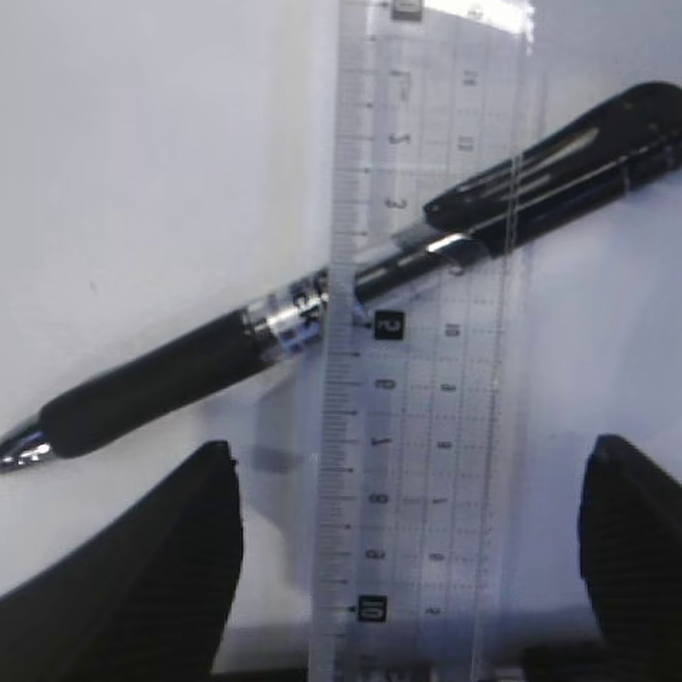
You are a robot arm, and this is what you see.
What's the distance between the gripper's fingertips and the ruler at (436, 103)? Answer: approximately 62mm
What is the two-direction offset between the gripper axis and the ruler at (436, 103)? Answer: right 6mm, up 56mm
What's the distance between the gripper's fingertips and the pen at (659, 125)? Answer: approximately 71mm
